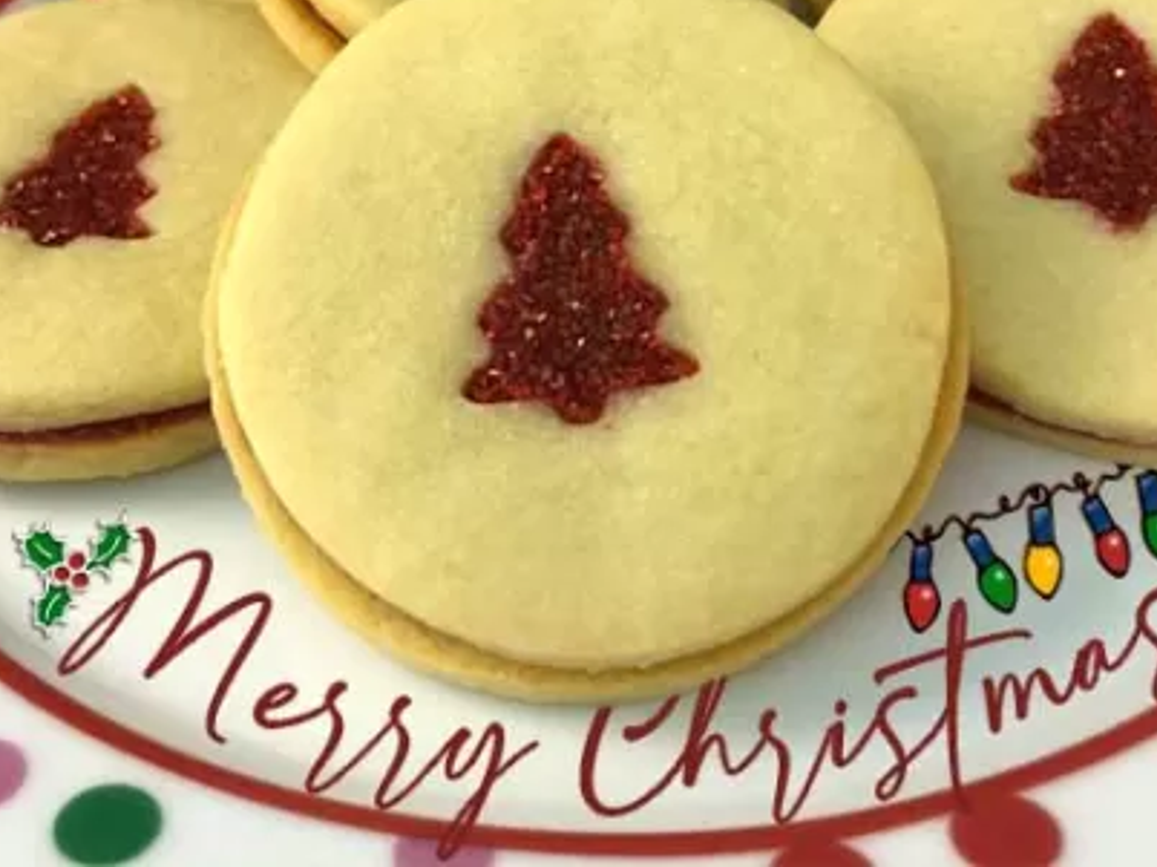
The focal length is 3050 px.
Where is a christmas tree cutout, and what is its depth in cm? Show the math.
Location: (571, 298)
Opposite edges: (559, 133), (579, 424)
Size in the image = sqrt((579 - 559)**2 + (424 - 133)**2) = 292 px
Physical size ~ 2.5 cm
Depth = focal length * physical size / size in the image = 3050 * 2.5 / 292 = 26.1 cm
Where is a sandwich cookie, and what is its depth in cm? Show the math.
Location: (588, 329)
Opposite edges: (237, 462), (933, 203)
Size in the image = sqrt((933 - 237)**2 + (462 - 203)**2) = 743 px
Physical size ~ 6.4 cm
Depth = focal length * physical size / size in the image = 3050 * 6.4 / 743 = 26.3 cm
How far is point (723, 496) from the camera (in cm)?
25.5
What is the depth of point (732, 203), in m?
0.266
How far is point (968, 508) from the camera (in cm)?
27.8
